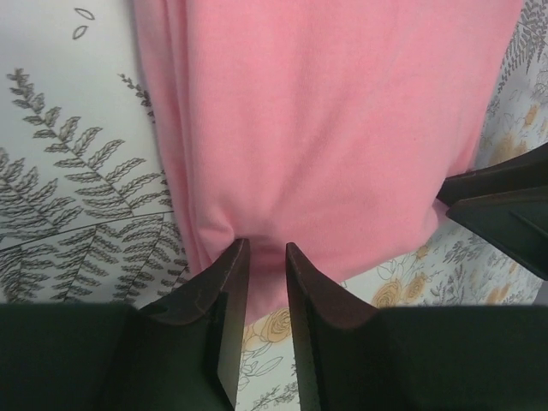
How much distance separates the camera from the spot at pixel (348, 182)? Somewhere near 15.8 cm.
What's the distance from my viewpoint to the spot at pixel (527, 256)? About 22.1 cm from the camera.
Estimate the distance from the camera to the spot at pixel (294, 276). The camera is 10.5 cm from the spot at pixel (294, 276).
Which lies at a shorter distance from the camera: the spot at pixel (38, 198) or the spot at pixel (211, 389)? The spot at pixel (211, 389) is in front.
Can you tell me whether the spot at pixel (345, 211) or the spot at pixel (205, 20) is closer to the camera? It looks like the spot at pixel (205, 20) is nearer.
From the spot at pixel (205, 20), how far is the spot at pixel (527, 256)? Somewhere around 24.3 cm.
